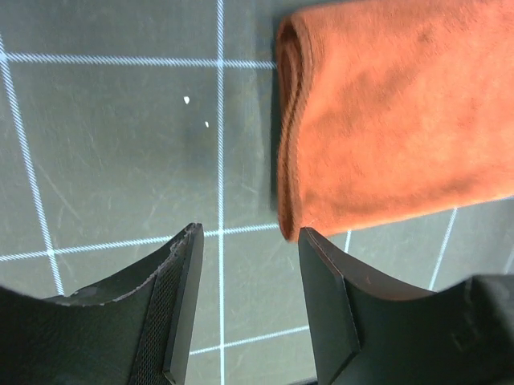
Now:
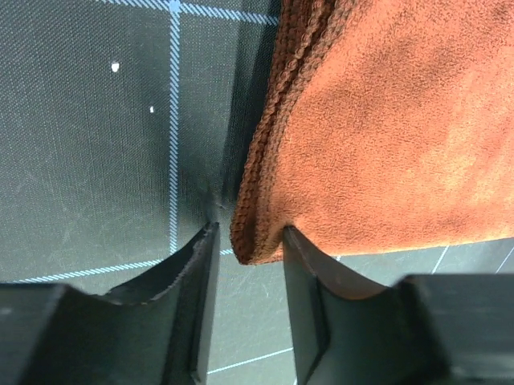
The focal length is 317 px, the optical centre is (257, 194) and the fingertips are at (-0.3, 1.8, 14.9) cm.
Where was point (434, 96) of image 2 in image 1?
[398, 101]
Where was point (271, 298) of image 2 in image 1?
[296, 272]
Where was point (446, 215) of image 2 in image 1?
[447, 182]
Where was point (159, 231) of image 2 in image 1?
[212, 209]
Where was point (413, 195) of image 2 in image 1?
[410, 171]
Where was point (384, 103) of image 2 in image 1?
[361, 114]
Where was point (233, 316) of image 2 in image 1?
[266, 286]
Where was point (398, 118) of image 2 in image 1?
[376, 121]
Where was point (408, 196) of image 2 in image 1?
[406, 173]
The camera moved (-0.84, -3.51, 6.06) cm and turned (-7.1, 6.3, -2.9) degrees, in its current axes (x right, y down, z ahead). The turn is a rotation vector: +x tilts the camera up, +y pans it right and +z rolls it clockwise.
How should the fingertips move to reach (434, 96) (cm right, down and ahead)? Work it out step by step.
Match in image 1: (398, 101)
Lens distortion: small
Corrected for the turn = (398, 101) rotated by (7.1, -6.3, 2.9) degrees = (368, 68)
Parallax in x = 368 − 434 = -66 px
Pixels from centre = 368 − 257 = 111 px
Depth = (focal length × move right − pixels from centre × move ahead) ÷ parallax = (317 × (-0.84) − 111 × 6.06) ÷ (-66) = (-266.28 − 672.66) ÷ (-66) = -938.94 ÷ (-66) = 14.2 cm
Right of the camera = (x − centre x) × depth ÷ focal length = (434 − 257) × 14.2 ÷ 317 = 7.9 cm
Down from the camera = (y − centre y) × depth ÷ focal length = (96 − 194) × 14.2 ÷ 317 = -4.4 cm
Offset = (right, down, depth) − fingertips = (7.9, -4.4, 14.2) − (-0.3, 1.8, 14.9) = (8.2, -6.2, -0.7) cm
Between the fingers? no
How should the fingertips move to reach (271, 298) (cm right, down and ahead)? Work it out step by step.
Match in image 1: (296, 272)
Lens distortion: small
Corrected for the turn = (296, 272) rotated by (7.1, -6.3, 2.9) degrees = (258, 232)
Parallax in y = 232 − 298 = -66 px
Pixels from centre = 232 − 194 = 38 px
Depth = (focal length × move down − pixels from centre × move ahead) ÷ parallax = (317 × (-3.51) − 38 × 6.06) ÷ (-66) = (-1112.67 − 230.28) ÷ (-66) = -1342.95 ÷ (-66) = 20.3 cm
Right of the camera = (x − centre x) × depth ÷ focal length = (271 − 257) × 20.3 ÷ 317 = 0.9 cm
Down from the camera = (y − centre y) × depth ÷ focal length = (298 − 194) × 20.3 ÷ 317 = 6.7 cm
Offset = (right, down, depth) − fingertips = (0.9, 6.7, 20.3) − (-0.3, 1.8, 14.9) = (1.2, 4.9, 5.4) cm
Between the fingers? no
